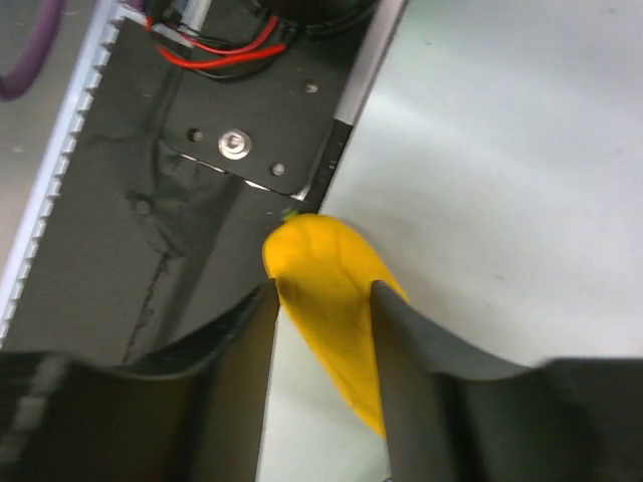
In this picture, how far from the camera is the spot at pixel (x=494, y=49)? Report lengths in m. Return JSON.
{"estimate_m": 0.185}
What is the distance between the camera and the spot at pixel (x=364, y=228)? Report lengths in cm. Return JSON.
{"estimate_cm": 19.2}
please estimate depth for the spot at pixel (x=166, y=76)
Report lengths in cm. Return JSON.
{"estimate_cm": 17.8}
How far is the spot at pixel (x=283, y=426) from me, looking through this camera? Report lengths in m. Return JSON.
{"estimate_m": 0.201}
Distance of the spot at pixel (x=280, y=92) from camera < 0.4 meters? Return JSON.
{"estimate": true}
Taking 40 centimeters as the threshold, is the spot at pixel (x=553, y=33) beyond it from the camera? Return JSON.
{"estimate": false}
